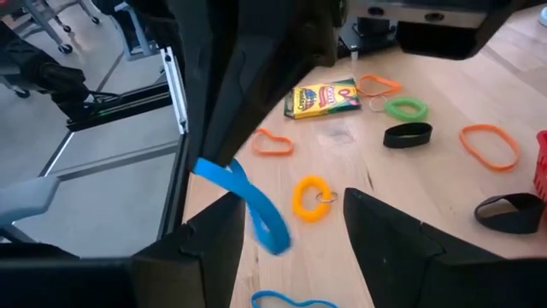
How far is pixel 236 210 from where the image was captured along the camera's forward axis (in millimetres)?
84

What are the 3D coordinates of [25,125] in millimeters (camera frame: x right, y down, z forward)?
(-2488, -271, 2767)

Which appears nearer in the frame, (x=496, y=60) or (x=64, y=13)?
(x=496, y=60)

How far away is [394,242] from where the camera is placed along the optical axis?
7.2 cm

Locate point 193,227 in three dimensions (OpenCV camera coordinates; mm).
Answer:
(-20, 19, 70)

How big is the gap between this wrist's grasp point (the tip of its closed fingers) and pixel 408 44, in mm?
86

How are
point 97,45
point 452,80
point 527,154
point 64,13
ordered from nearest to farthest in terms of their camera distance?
point 527,154 < point 452,80 < point 97,45 < point 64,13

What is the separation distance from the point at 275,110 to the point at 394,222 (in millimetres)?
389

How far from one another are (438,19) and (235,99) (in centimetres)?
8.2

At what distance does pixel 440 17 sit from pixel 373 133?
0.901ft

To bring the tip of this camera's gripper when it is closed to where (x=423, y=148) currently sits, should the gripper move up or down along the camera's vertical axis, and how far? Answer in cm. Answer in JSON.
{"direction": "up", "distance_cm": 2.3}

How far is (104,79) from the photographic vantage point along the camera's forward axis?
291.5 cm

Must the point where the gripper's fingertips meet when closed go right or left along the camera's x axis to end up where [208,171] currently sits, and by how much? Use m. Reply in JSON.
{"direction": "left", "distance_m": 0.036}

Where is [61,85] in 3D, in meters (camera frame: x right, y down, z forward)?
(-0.393, -0.124, 0.514)

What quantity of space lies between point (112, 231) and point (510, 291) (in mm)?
1723

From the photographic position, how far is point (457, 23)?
10.1 centimetres

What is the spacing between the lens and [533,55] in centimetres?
39.5

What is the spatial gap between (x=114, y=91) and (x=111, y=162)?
3.492 ft

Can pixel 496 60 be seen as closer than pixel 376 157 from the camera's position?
No

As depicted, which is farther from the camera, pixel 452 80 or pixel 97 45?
pixel 97 45

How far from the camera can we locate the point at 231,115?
10.7 centimetres

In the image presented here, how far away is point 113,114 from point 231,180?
0.558 meters

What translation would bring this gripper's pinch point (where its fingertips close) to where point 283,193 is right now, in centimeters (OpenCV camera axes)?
(0.3, 3.1, 22.6)

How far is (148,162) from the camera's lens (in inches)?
71.62

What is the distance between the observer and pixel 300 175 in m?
0.348

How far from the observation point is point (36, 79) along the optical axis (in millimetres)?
492

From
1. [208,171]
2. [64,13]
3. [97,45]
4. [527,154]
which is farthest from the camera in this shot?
[64,13]
